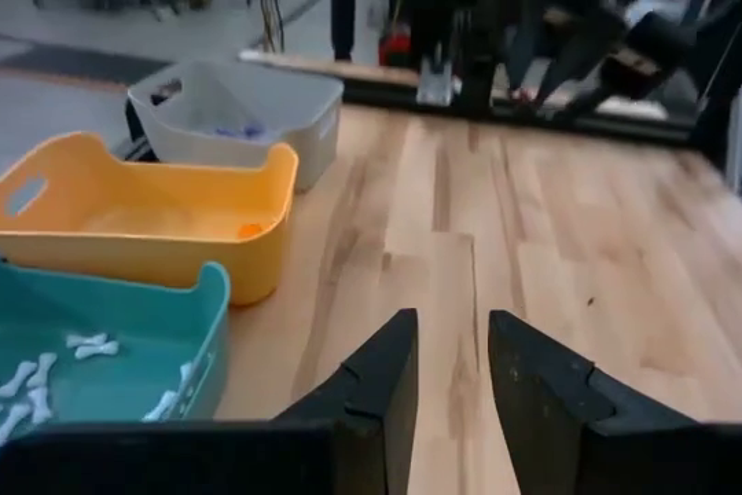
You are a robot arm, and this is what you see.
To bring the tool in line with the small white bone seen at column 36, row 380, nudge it left.
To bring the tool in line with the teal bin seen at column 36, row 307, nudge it left.
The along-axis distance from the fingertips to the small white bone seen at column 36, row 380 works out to 14 centimeters.
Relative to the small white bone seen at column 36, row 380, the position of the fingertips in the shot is higher.
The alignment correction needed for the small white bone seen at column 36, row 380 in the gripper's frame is 25 centimeters to the left and 12 centimeters down.
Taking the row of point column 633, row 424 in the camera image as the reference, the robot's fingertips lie above it.
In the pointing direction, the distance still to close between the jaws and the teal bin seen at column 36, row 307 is 18 centimeters.
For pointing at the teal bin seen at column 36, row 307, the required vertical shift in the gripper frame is down.
